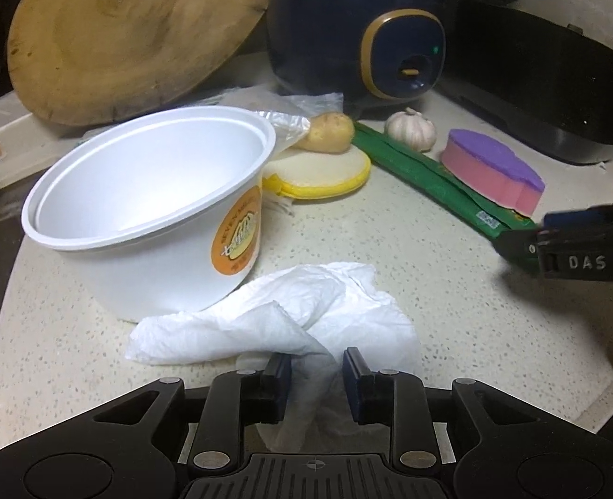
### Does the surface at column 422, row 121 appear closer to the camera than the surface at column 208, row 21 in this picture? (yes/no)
yes

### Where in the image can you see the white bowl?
column 149, row 208

